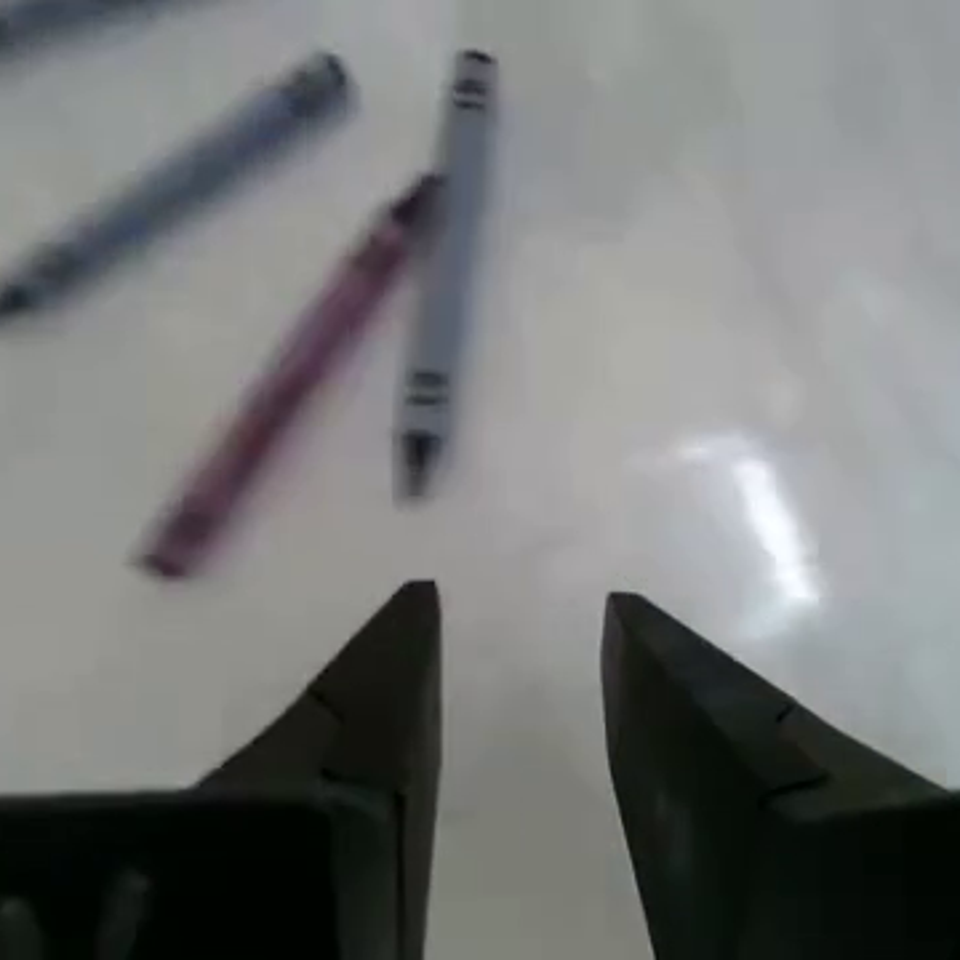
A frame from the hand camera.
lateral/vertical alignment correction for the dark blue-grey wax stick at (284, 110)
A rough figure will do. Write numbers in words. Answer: Left: four centimetres / up: seven centimetres.
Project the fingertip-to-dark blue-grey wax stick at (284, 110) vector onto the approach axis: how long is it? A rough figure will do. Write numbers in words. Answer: Ten centimetres.
